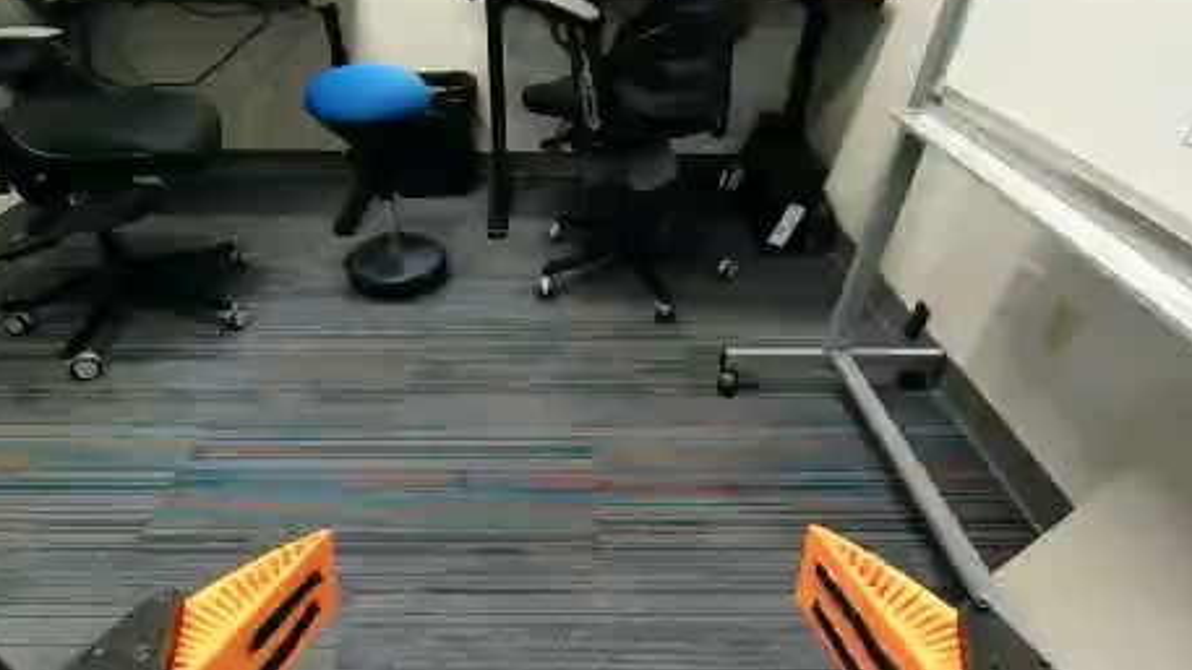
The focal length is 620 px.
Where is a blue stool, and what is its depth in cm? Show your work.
Location: (369, 95)
Endpoints: (363, 63), (389, 299)
Size in the image = √((389 − 363)² + (299 − 63)²) = 237 px
True size ≈ 62.6 cm
Depth = focal length × true size / size in the image = 620 × 62.6 / 237 = 163.8 cm
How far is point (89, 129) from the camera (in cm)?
141.3
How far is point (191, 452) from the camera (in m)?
1.387
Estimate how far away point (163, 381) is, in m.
1.575
